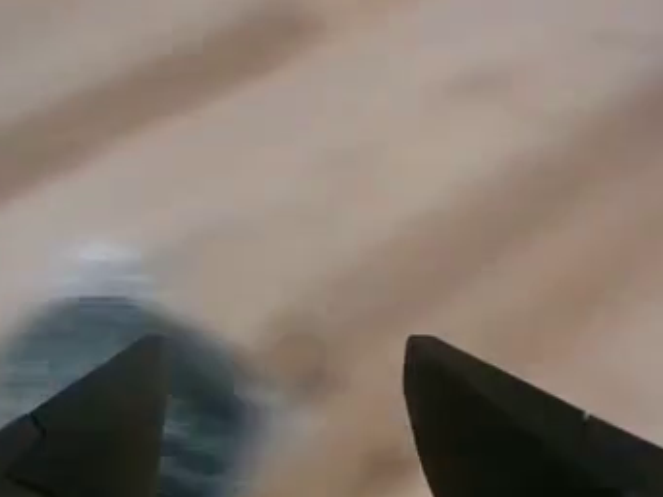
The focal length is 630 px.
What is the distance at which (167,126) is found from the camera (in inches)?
10.45

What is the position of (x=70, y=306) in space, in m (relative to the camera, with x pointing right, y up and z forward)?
(-0.102, -0.023, 0.231)

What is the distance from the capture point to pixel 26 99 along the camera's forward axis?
0.25 m

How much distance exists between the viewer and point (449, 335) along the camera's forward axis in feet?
0.94

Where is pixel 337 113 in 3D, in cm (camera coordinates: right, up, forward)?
(0.1, 6.3, 29.7)

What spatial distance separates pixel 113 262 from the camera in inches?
9.53

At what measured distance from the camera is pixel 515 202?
12.53 inches

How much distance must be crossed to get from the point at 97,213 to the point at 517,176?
201mm

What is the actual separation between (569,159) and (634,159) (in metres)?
0.04

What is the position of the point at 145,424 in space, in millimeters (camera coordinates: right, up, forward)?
(-25, -24, 83)

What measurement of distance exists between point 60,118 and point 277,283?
11.4cm

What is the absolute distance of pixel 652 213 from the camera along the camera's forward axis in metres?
0.35

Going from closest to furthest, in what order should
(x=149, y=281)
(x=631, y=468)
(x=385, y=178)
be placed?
1. (x=631, y=468)
2. (x=149, y=281)
3. (x=385, y=178)

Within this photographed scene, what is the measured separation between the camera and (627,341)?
1.047 ft

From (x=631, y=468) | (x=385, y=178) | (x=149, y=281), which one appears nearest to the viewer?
(x=631, y=468)

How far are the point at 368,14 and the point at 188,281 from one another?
0.17m

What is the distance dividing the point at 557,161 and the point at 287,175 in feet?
0.47

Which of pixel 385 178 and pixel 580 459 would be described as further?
pixel 385 178

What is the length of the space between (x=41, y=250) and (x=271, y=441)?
0.12 m

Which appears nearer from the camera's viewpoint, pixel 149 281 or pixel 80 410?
pixel 80 410

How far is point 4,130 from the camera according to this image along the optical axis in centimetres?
24.0

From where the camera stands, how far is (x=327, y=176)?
28.6 cm

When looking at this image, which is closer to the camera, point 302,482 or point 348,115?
point 302,482
